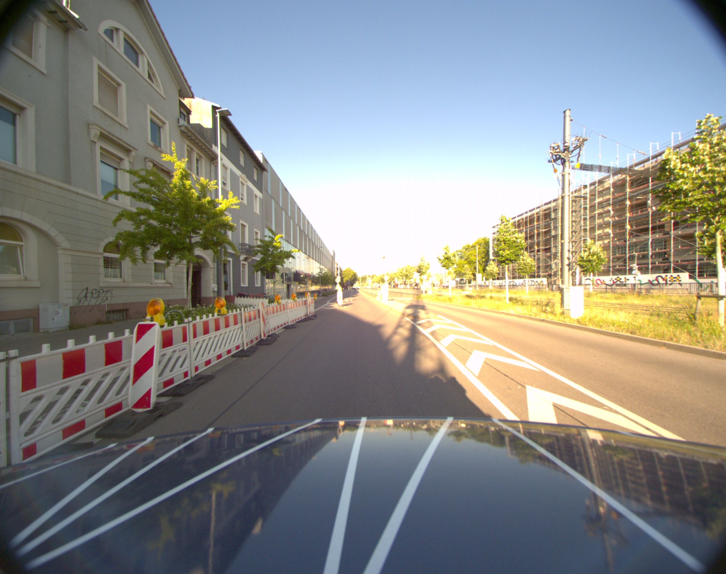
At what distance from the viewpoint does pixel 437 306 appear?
19993 millimetres

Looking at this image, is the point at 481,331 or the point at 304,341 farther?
the point at 481,331

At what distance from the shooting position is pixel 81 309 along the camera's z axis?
958cm

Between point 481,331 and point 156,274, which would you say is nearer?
point 481,331

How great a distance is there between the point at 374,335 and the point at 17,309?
36.8ft

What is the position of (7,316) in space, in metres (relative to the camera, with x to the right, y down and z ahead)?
(-10.72, 0.80, 7.66)

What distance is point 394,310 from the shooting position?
1664 centimetres

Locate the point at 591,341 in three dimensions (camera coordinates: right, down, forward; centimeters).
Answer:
(613, 140, 688)

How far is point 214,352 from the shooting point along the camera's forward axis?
5011mm

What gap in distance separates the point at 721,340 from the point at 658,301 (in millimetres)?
20851

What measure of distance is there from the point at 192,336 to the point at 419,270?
35.4 meters

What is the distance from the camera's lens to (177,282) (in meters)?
14.9

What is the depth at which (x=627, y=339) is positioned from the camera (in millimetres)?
6695

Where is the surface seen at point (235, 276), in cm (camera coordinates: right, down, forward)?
(-1118, -113, 2221)

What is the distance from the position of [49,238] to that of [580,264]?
39.2 m

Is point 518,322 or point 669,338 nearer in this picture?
point 669,338

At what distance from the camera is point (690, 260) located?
34862 mm

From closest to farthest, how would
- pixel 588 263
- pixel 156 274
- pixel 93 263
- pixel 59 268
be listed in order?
pixel 59 268, pixel 93 263, pixel 156 274, pixel 588 263

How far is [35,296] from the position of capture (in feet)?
27.5

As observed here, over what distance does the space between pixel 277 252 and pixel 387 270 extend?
58912 millimetres

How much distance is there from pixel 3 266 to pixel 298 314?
9.38 metres

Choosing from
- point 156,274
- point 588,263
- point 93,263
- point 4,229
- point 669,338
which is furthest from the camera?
point 588,263

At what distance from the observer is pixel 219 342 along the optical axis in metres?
5.21
